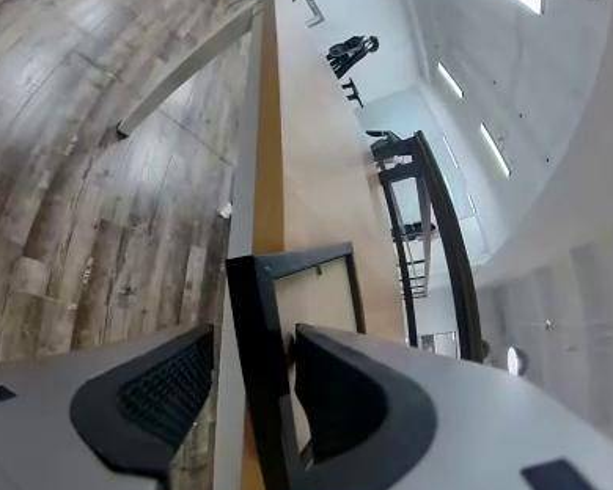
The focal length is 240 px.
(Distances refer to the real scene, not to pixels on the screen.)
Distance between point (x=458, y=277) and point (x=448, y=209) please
My estimate is 26.3 cm.
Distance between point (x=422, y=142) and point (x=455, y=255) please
My estimate is 51.5 cm.
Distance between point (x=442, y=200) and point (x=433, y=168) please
My estimate is 14.9 cm.
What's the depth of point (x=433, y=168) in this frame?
Its depth is about 99.1 cm.
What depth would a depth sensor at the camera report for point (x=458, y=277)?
87.1 cm.
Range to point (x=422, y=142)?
It's 102.1 cm away.
